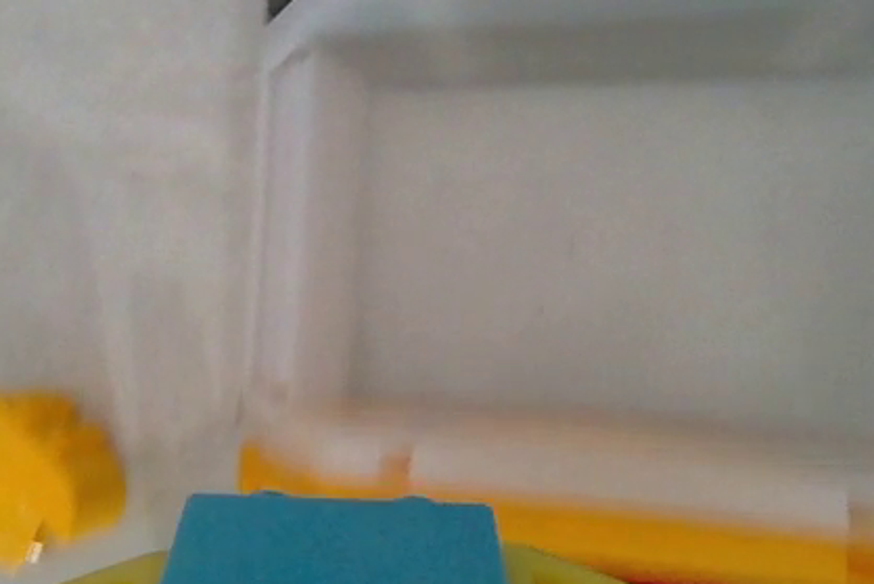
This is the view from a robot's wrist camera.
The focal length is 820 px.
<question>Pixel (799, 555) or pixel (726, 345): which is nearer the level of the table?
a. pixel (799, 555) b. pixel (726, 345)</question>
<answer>b</answer>
